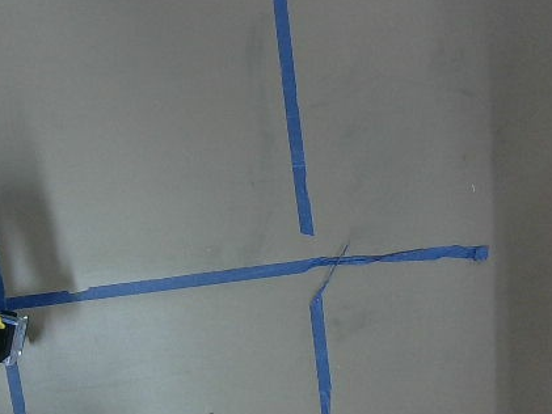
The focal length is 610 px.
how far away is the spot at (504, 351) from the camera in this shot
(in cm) The spot at (504, 351) lies at roughly 47.6 cm from the camera.
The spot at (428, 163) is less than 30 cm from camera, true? No.
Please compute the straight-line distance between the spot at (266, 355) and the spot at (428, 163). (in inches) A string stretched from the spot at (266, 355) to the spot at (428, 163) would measure 7.5 in.
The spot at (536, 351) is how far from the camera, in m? In this image, the depth of the spot at (536, 351) is roughly 0.477 m.
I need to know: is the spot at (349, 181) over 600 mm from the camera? No.
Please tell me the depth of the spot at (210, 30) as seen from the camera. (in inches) The camera is separated from the spot at (210, 30) by 17.9 in.
